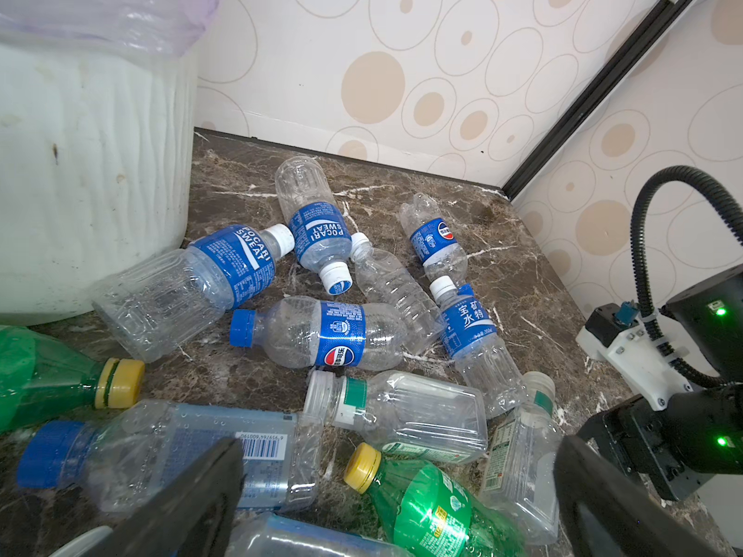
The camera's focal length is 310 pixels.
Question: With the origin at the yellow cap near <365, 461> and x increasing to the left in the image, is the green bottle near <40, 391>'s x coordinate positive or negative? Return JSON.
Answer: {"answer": "positive"}

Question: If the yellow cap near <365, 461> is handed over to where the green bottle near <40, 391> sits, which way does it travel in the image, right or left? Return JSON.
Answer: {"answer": "left"}

